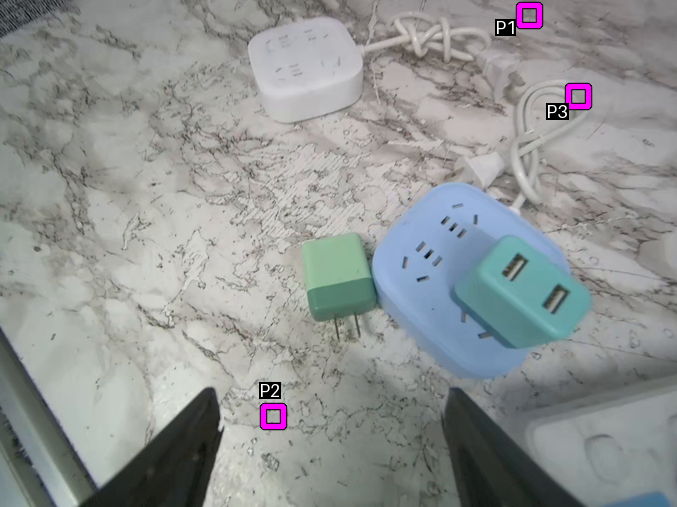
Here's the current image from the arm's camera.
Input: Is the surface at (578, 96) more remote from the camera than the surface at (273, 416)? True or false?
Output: true
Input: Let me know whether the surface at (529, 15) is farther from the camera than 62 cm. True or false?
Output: false
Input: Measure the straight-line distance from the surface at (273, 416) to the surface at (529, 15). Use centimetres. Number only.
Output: 46.9
